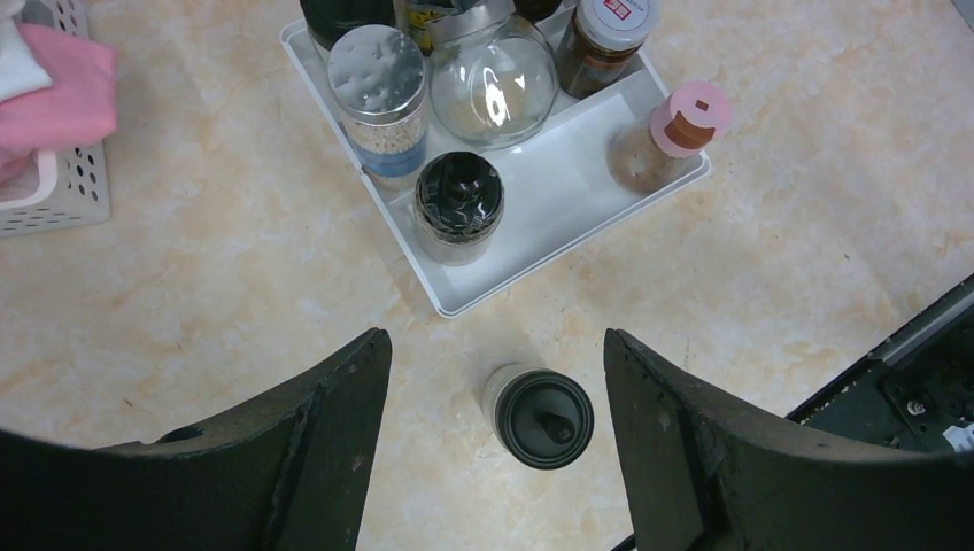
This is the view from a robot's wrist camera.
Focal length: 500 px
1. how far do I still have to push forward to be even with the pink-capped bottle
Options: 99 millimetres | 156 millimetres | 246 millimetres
246 millimetres
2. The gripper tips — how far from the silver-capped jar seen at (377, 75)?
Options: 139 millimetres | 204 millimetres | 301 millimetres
204 millimetres
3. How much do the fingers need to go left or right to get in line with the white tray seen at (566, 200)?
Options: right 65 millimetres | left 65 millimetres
right 65 millimetres
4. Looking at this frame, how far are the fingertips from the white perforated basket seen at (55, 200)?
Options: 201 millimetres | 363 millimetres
363 millimetres
